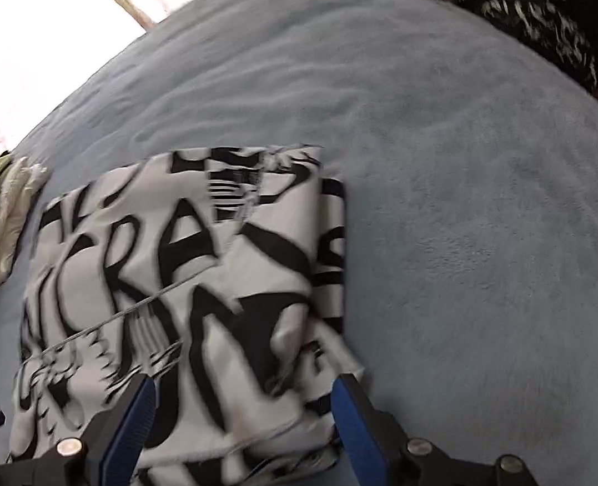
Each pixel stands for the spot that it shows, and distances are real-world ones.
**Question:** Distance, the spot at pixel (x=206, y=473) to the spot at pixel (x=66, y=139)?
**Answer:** 0.777 m.

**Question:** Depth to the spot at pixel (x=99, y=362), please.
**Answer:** 0.180 m.

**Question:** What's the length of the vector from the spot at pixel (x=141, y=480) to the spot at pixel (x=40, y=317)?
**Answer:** 0.171 m.

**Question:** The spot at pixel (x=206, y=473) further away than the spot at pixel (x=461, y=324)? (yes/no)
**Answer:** No.

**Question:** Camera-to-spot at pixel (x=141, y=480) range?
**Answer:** 0.137 m.

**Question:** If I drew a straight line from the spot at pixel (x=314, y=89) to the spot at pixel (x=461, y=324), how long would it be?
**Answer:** 0.269 m.

